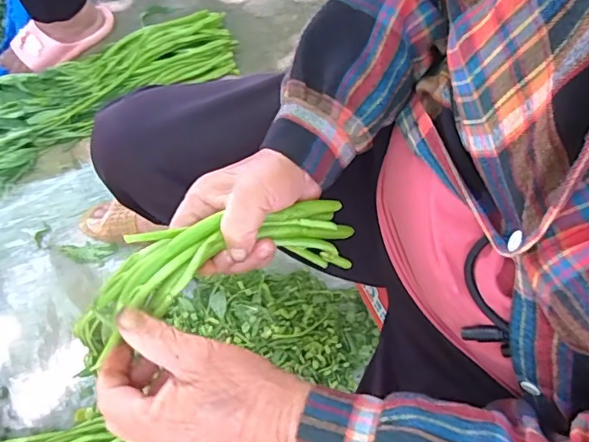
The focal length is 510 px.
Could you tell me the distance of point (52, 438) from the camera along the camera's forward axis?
0.745m

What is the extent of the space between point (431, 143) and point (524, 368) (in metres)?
0.154

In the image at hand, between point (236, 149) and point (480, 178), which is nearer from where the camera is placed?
point (480, 178)

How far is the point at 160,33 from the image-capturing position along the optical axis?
3.238 ft

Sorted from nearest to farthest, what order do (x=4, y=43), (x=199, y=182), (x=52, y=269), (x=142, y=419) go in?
(x=142, y=419)
(x=199, y=182)
(x=52, y=269)
(x=4, y=43)

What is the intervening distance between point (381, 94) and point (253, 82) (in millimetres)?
152

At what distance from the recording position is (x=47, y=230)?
0.920 metres

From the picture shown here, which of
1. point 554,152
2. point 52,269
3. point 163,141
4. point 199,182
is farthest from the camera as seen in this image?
point 52,269

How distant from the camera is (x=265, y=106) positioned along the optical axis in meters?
0.463

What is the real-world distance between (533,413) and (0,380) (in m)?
0.818

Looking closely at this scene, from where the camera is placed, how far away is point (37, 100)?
97.2 cm

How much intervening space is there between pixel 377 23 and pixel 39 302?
0.732 meters

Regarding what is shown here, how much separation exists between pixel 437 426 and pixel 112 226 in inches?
28.40

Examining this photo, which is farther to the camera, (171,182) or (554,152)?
(171,182)

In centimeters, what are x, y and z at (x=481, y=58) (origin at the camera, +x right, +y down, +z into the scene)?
(10.0, -8.7, 26.5)

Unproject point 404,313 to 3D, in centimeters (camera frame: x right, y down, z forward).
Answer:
(10.1, 8.5, 45.8)

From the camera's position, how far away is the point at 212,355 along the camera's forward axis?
0.966 ft

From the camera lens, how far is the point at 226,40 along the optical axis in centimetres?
102.1

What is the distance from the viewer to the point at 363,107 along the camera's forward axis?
36.1 cm

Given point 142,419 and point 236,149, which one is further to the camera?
point 236,149

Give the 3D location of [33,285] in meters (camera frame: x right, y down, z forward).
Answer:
(-0.431, 0.107, 0.858)

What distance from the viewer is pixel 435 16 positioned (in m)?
0.350

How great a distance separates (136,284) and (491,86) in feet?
0.791
